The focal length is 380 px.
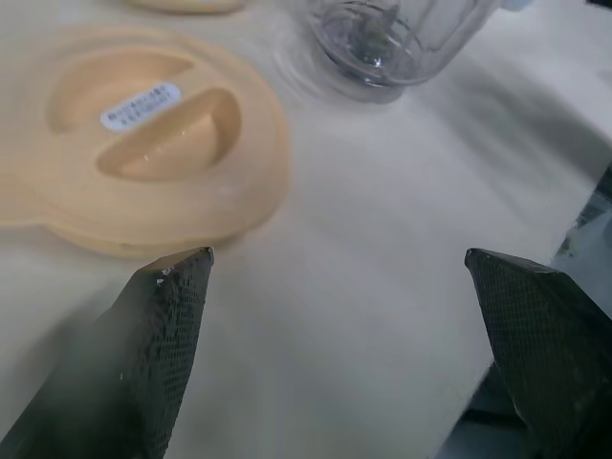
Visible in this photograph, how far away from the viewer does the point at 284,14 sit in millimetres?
282

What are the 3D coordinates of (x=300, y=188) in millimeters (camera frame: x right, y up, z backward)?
(-1, 22, -197)

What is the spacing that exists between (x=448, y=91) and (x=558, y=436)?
0.902 feet

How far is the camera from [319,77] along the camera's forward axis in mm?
254

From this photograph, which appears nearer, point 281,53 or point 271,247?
point 271,247

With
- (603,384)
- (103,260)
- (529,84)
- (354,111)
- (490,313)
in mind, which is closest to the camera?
(603,384)

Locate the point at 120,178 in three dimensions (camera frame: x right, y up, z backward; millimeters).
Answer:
(-71, 21, -146)

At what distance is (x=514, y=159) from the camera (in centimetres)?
27.0

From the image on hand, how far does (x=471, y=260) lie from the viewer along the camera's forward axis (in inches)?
3.80

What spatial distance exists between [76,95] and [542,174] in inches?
11.57

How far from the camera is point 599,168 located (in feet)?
0.982

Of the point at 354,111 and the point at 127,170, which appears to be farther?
the point at 354,111

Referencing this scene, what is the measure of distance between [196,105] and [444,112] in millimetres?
181

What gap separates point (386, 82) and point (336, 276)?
144 mm

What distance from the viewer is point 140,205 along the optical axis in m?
0.142

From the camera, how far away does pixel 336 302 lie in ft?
0.557

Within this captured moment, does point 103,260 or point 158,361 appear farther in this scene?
point 103,260

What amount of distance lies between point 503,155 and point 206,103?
209mm

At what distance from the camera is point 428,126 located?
25.9 cm

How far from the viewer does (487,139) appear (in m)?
0.271

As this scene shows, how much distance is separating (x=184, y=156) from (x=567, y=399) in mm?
161

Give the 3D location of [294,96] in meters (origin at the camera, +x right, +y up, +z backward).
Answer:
(-0.006, 0.086, -0.237)

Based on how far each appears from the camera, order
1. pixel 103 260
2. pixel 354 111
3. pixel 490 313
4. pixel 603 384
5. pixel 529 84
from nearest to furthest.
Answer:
1. pixel 603 384
2. pixel 490 313
3. pixel 103 260
4. pixel 354 111
5. pixel 529 84
